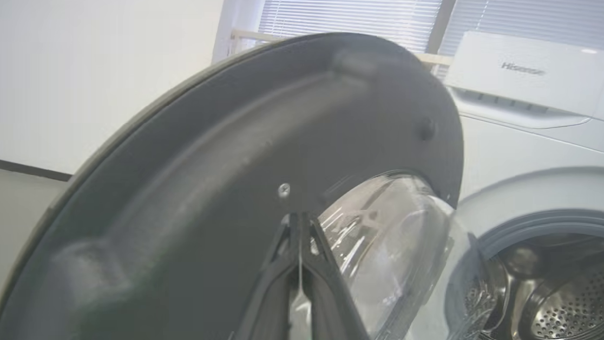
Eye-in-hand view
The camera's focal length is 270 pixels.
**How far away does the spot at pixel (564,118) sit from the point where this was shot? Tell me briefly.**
About 33.3cm.

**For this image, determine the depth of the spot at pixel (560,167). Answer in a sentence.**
Its depth is about 33.7cm.

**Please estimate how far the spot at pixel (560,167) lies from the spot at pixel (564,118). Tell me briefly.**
Roughly 6.4cm.

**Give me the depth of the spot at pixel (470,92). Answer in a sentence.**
That's 38.9cm.

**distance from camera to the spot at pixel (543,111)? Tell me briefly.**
Estimated at 34.4cm.

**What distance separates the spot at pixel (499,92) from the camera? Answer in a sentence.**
The camera is 36.8cm from the spot at pixel (499,92).

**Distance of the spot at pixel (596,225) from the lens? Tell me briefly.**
Estimated at 32.2cm.

